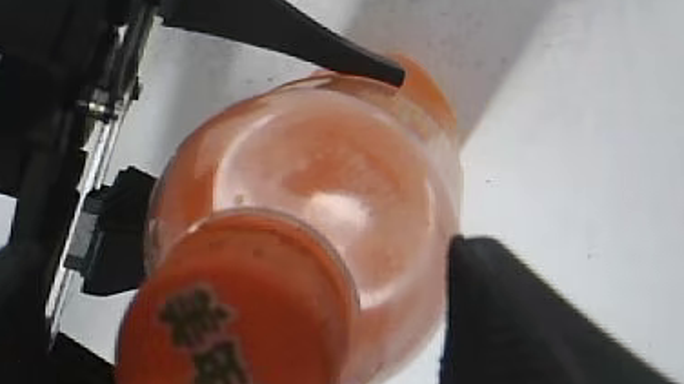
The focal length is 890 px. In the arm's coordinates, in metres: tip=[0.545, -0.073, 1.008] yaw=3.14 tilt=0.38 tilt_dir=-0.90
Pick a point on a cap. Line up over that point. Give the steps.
Cap: at (231, 350)
Spot straight below the gripper: (248, 312)
Offset right in the picture ~ -0.001 m
Offset up in the picture ~ -0.002 m
Picture right, in the arm's axes = (cos(yaw), sin(yaw)) = (cos(3.14), sin(3.14)) = (-1.000, 0.002)
Picture up, in the arm's axes = (-sin(yaw), cos(yaw)) = (-0.002, -1.000)
Move = offset right * picture right + offset up * picture up = -0.001 * (-1.000, 0.002) + (-0.002) * (-0.002, -1.000) = (0.001, 0.002) m
Target = tip + move = (0.545, -0.073) + (0.001, 0.002) = (0.546, -0.071) m
Length of the move = sqrt(0.001**2 + 0.002**2) = 0.002 m
Lined up before moving (within 0.02 m)? 0.002 < 0.02, so yes
